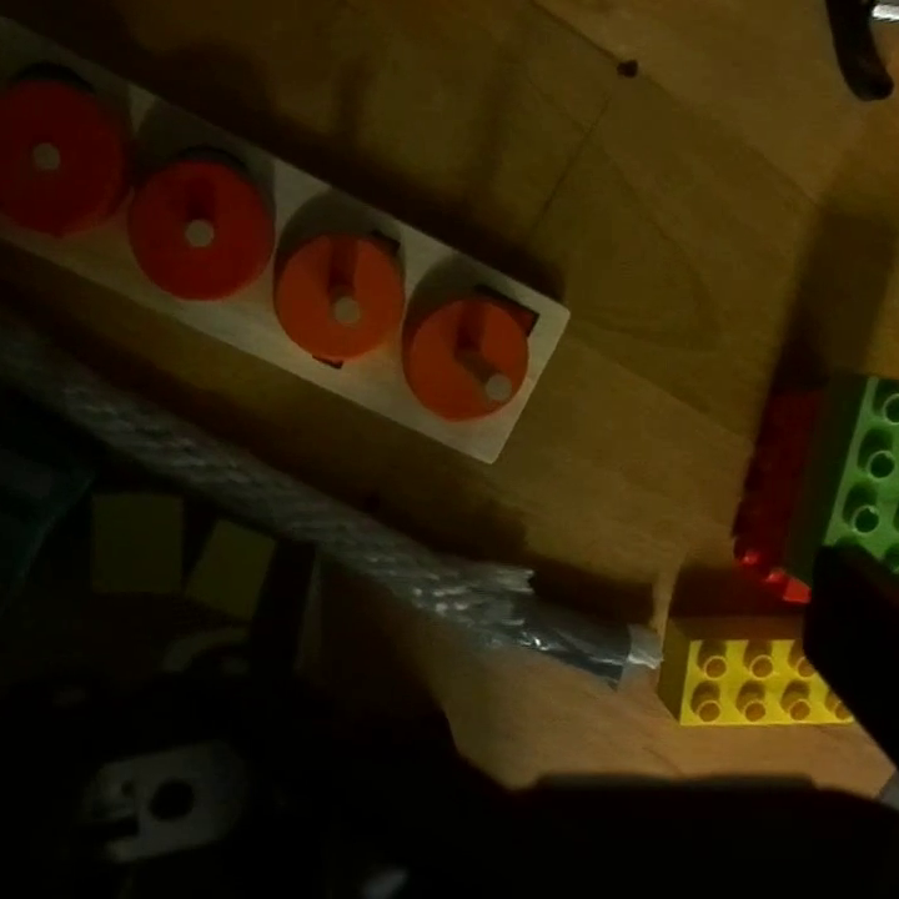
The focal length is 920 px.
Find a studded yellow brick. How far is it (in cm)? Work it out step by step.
Position in the image: (747, 684)
Edge pixels: (753, 617), (755, 725)
Size in pixels = √((755 − 753)² + (725 − 617)²) = 108 px
True size ≈ 3.6 cm
Depth = focal length × true size ÷ size in pixels = 920 × 3.6 ÷ 108 = 30.7 cm
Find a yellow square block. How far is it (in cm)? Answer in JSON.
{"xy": [139, 545], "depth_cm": 27.9}
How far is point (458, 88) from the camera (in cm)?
26.7
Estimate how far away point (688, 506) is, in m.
0.309
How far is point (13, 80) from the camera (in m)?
0.243
